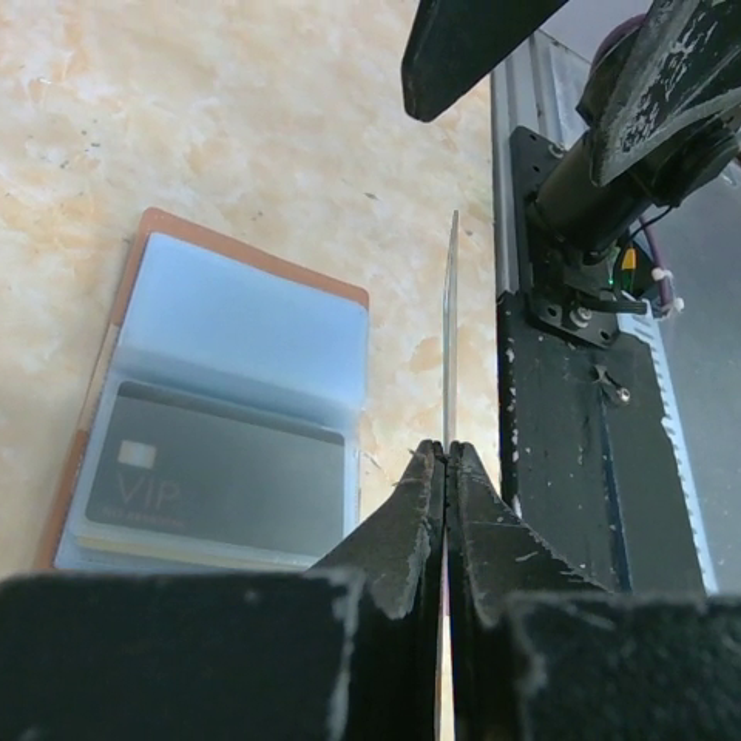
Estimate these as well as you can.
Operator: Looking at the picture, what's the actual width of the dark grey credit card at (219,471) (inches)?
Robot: 2.0 inches.
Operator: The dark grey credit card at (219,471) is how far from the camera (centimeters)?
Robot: 23.1 centimeters.
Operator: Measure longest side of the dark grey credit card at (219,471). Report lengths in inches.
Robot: 3.3 inches.
